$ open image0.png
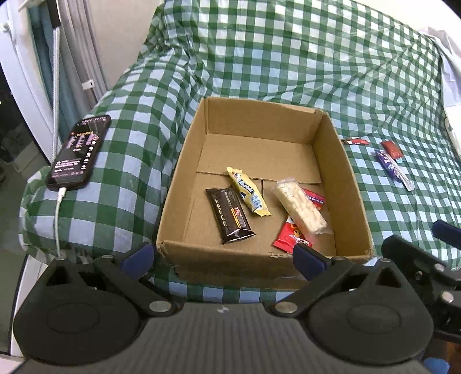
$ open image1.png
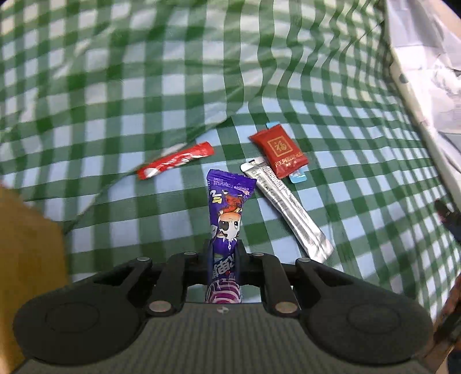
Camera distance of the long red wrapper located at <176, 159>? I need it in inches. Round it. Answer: Approximately 10 inches.
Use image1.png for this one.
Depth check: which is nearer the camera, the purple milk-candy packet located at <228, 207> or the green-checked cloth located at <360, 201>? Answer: The purple milk-candy packet.
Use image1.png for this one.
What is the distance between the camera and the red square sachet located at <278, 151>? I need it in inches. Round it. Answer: Approximately 11 inches.
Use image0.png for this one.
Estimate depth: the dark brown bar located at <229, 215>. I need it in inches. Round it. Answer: Approximately 14 inches.
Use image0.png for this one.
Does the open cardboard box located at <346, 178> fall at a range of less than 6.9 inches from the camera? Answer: Nope.
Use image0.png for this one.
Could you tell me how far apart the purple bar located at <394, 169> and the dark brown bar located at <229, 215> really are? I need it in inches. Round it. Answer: Approximately 19 inches.
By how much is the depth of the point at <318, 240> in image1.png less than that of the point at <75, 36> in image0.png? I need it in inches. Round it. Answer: 8 inches.
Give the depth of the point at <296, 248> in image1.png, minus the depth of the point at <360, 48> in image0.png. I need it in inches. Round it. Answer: -10 inches.
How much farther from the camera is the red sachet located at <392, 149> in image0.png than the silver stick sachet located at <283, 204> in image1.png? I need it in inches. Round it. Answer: 10 inches.
